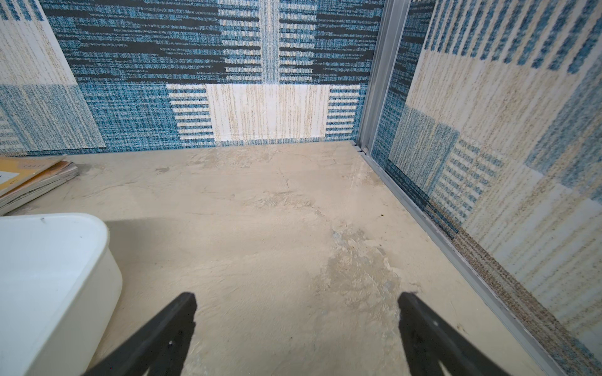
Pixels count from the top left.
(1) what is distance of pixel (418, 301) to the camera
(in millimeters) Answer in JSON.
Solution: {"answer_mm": 86}
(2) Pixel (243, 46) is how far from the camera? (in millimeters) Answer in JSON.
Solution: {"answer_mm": 394}
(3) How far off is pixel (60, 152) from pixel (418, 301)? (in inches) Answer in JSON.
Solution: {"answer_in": 24.6}
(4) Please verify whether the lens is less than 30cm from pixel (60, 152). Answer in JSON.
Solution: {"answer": false}
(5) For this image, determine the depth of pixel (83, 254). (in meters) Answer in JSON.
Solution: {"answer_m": 0.208}
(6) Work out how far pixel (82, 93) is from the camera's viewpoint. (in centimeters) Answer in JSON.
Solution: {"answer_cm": 38.0}
